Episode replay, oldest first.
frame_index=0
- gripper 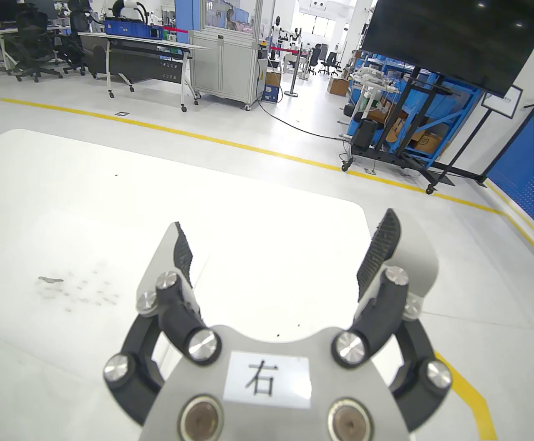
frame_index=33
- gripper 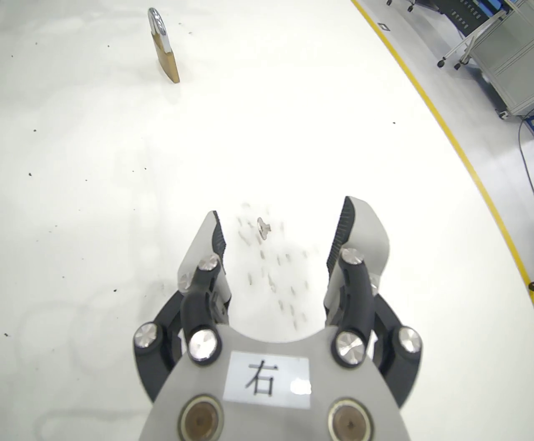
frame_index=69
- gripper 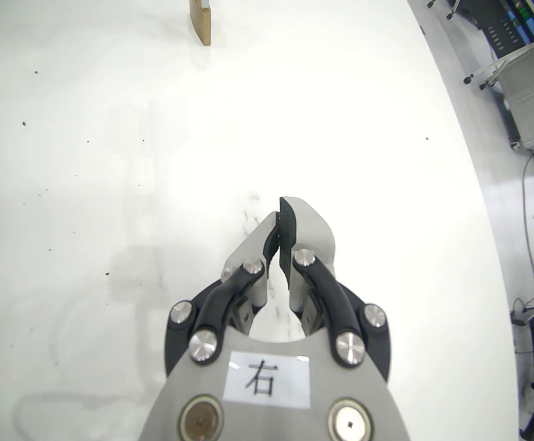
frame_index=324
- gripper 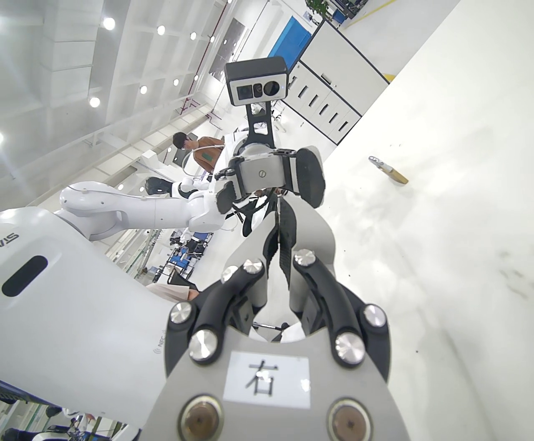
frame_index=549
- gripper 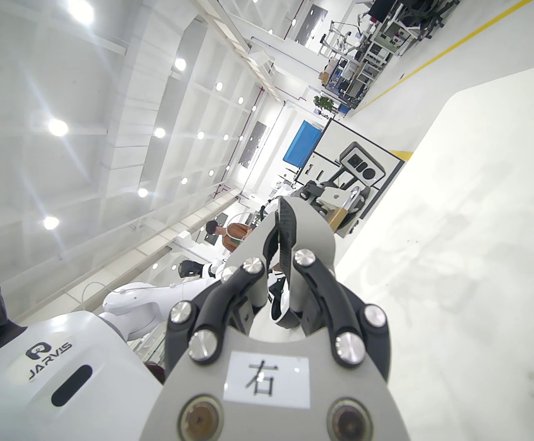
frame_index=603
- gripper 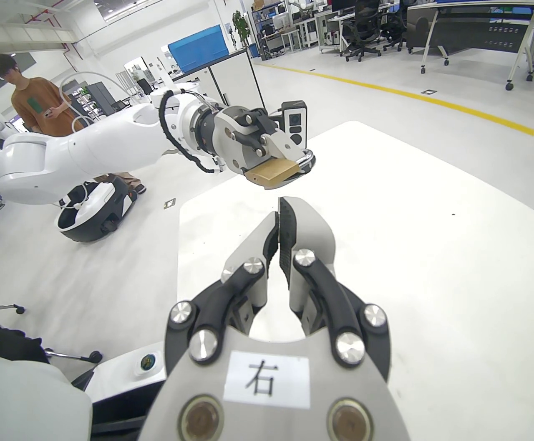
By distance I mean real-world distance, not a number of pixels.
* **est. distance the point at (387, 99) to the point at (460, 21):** 123 centimeters
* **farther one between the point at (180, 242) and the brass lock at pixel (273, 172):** the point at (180, 242)
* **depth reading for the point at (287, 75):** 452 centimeters
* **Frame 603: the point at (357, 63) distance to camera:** 372 centimeters
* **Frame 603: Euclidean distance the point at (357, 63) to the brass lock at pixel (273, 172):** 482 centimeters
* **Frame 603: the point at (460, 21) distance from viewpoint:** 197 centimeters
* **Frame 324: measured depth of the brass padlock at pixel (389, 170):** 30 centimeters
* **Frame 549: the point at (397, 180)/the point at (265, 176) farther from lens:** the point at (265, 176)
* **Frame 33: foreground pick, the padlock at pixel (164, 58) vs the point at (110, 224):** the point at (110, 224)
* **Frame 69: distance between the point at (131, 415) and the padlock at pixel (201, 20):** 33 centimeters
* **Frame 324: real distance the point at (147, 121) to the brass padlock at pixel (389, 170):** 618 centimeters
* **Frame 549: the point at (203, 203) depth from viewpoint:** 658 centimeters
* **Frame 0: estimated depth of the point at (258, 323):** 27 centimeters
